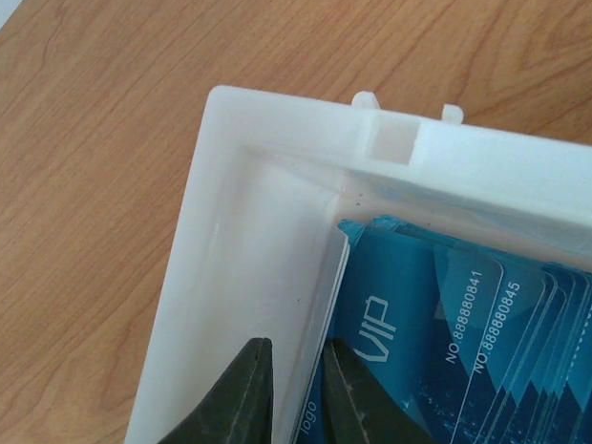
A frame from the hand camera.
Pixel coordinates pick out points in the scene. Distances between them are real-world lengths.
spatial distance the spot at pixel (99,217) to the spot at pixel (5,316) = 88 mm
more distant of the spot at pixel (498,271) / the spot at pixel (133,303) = the spot at pixel (133,303)
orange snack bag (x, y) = no orange snack bag in view
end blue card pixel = (408,348)
